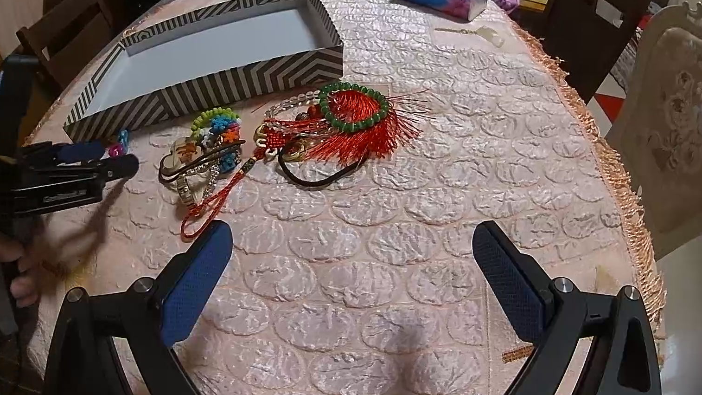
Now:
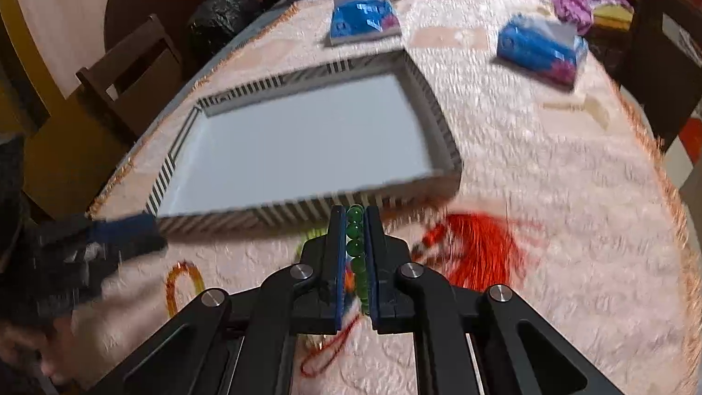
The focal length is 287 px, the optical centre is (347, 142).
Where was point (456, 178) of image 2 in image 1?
[336, 57]
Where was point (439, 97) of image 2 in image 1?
[335, 22]
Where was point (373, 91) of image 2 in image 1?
[276, 21]
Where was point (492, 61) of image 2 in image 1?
[391, 1]
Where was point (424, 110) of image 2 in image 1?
[318, 26]
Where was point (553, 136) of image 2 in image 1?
[440, 46]
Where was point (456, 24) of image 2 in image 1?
out of view
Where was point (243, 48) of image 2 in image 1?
[169, 3]
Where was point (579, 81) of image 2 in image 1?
[477, 17]
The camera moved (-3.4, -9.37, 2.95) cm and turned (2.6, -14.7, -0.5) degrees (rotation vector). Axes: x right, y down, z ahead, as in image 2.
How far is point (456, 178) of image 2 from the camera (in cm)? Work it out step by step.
Match in image 1: (336, 57)
Lens distortion: small
With the camera's turn undone = (336, 57) rotated by (-2.6, 14.7, 0.5) degrees = (411, 69)
Disparity in y = 69 - 178 = -109 px
Pixels from centre = 69 - 142 = -73 px
Depth = (focal length * move down - pixels from centre * move ahead) / disparity = (287 * (-9.37) - (-73) * 2.95) / (-109) = (-2689.19 - (-215.35)) / (-109) = -2473.84 / (-109) = 22.7 cm
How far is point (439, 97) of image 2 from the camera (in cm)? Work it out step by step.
Match in image 1: (335, 22)
Lens distortion: too large to triangulate
Depth ≈ 34.5 cm
